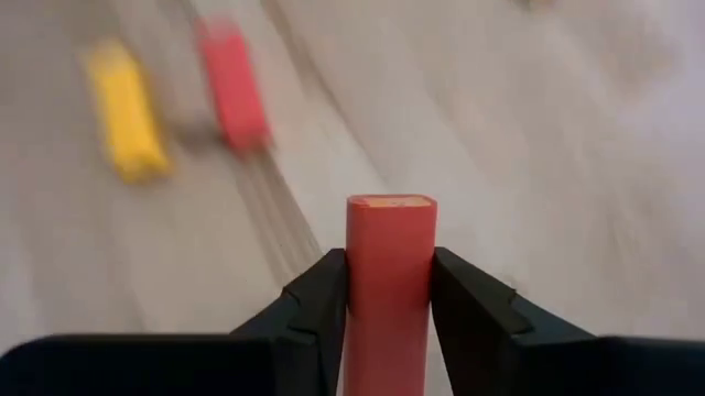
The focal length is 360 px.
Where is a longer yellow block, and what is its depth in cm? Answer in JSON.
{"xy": [136, 149], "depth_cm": 19.1}
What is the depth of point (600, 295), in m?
0.17
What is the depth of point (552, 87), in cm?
20.5
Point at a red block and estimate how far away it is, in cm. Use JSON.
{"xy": [221, 39], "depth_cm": 20.7}
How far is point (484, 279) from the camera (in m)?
0.08
